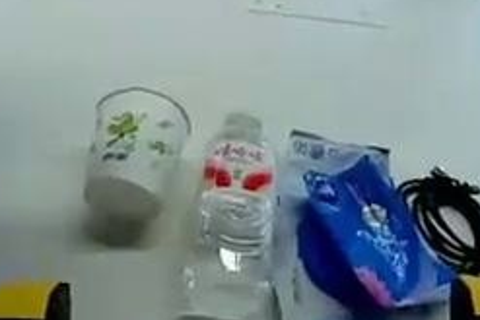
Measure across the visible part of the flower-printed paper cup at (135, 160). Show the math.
Real span ≈ 5.6 cm
Edge pixels: (90, 153), (175, 167)
Span in the image = √((175 − 90)² + (167 − 153)²) = 86 px
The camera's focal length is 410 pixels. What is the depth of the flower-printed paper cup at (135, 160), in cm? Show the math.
Distance from the camera = focal length × real span ÷ span in the image = 410 × 5.6 ÷ 86 = 26.7 cm
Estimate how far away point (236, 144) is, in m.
0.284
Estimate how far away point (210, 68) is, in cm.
45.9
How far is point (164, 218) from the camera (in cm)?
28.1
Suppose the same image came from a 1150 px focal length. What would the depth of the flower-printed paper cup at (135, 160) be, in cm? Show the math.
Distance from the camera = focal length × real span ÷ span in the image = 1150 × 5.6 ÷ 86 = 74.9 cm
